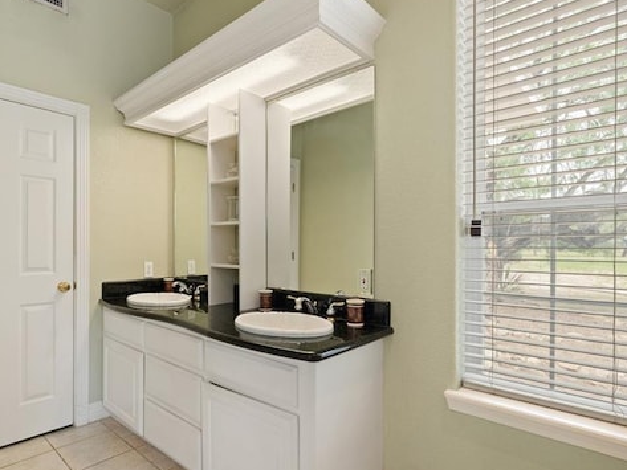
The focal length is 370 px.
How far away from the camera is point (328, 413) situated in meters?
1.38

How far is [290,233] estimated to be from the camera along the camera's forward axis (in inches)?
83.6

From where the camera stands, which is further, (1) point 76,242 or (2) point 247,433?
(1) point 76,242

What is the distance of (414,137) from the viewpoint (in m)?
1.71

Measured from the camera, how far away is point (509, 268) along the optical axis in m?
1.54

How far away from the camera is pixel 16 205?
2.09m

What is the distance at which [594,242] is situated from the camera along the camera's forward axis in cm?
138

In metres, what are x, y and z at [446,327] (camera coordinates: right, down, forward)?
(0.54, 0.39, 1.61)

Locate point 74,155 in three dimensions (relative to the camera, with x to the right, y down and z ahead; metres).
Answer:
(-1.60, -0.53, 2.35)

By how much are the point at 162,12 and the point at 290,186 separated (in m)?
2.01

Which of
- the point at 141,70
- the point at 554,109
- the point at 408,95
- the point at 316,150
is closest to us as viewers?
the point at 554,109

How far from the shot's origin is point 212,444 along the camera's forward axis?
1608 millimetres

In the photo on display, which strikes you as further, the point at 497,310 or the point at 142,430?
the point at 142,430

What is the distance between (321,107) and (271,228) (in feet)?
2.39

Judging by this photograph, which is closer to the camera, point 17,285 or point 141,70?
point 17,285

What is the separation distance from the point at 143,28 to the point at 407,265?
2.67 metres

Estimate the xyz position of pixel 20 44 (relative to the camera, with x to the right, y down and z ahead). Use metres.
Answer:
(-1.81, -1.18, 2.14)

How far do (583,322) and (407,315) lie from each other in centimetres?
60

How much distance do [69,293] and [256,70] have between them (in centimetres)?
186

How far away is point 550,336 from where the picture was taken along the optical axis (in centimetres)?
146

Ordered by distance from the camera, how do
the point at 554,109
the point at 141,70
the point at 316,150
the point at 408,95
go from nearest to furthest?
the point at 554,109 < the point at 408,95 < the point at 316,150 < the point at 141,70

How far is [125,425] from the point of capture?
2210mm

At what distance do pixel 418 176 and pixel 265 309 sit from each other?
3.46ft
